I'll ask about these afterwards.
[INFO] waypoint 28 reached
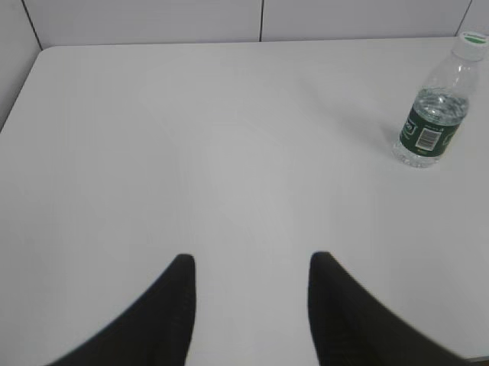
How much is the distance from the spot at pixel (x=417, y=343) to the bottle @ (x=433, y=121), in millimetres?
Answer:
447
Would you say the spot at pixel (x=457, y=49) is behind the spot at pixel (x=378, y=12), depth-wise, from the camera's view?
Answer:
no
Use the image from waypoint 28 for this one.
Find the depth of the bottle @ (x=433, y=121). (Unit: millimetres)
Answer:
463
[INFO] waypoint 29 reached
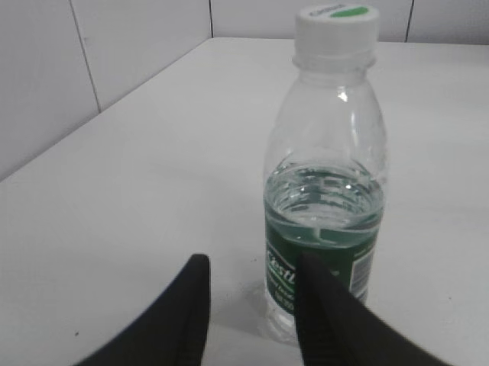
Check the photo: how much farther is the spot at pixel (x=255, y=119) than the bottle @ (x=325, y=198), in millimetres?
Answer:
290
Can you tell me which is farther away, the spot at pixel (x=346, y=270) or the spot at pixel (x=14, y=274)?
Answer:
spot at pixel (x=14, y=274)
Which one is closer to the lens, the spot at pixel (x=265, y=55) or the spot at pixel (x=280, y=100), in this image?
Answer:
spot at pixel (x=280, y=100)
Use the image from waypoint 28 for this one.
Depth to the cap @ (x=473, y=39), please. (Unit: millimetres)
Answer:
423
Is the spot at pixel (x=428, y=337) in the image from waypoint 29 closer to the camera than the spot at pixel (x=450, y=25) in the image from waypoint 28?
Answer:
yes
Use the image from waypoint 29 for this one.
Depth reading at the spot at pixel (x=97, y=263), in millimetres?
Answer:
292
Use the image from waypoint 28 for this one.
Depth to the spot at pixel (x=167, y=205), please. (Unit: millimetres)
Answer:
458
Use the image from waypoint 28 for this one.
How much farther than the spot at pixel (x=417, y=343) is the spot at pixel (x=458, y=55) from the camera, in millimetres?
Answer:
361
